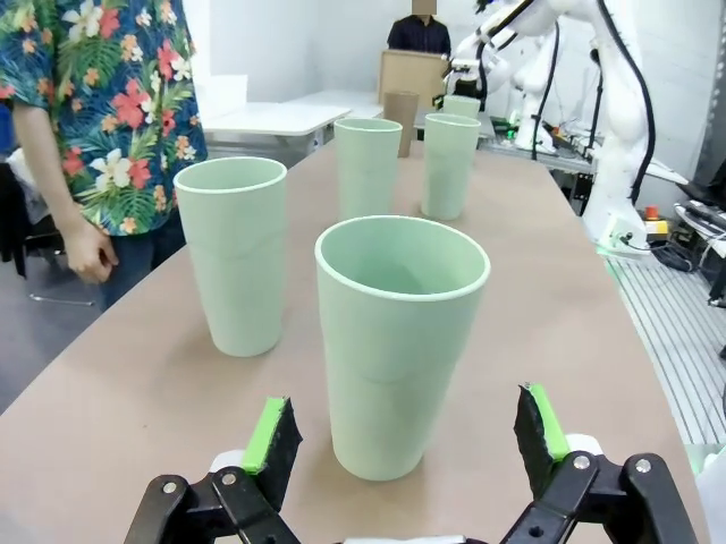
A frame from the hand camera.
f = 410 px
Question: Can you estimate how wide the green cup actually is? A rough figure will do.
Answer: About 73 mm.

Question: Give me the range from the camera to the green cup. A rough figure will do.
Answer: About 180 mm.

